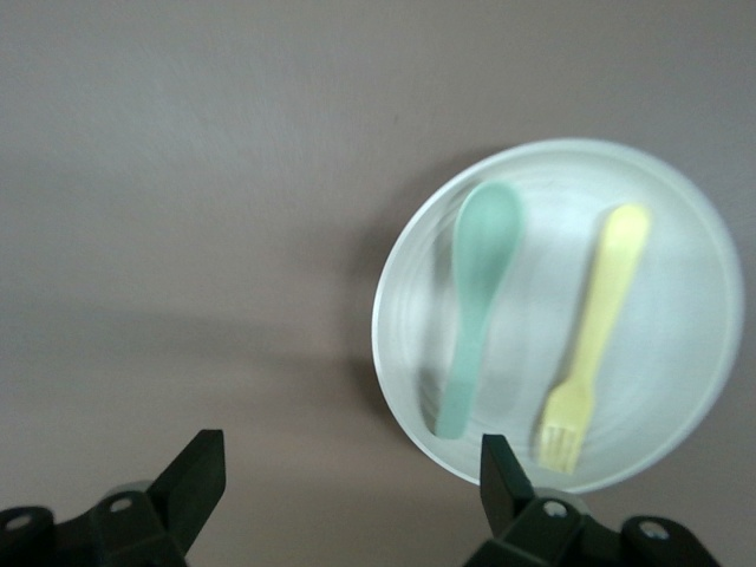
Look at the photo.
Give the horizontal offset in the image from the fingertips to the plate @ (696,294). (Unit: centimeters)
Roughly 19.6 cm right.

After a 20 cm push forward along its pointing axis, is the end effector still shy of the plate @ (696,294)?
No.

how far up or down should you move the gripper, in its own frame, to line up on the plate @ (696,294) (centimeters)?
4.9 cm up in the tool frame.

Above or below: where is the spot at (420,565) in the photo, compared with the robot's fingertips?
The spot at (420,565) appears below the robot's fingertips in the photo.

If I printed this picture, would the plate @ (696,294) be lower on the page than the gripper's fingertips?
No.

